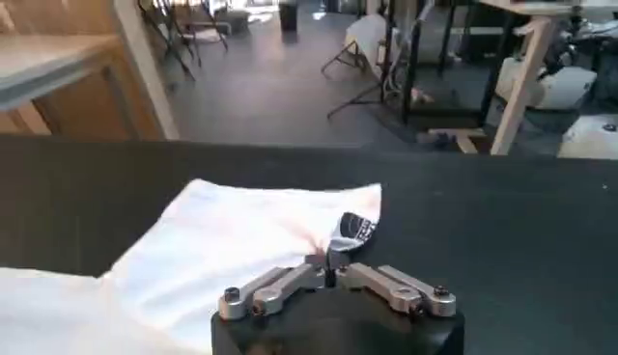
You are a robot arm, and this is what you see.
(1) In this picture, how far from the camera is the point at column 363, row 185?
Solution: about 298 mm
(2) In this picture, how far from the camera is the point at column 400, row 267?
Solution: about 222 mm
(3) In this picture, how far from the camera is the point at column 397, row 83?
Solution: about 2371 mm
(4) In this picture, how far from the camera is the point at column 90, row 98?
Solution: about 1020 mm
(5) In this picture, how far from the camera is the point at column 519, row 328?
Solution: about 183 mm
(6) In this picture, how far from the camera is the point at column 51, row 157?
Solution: about 363 mm
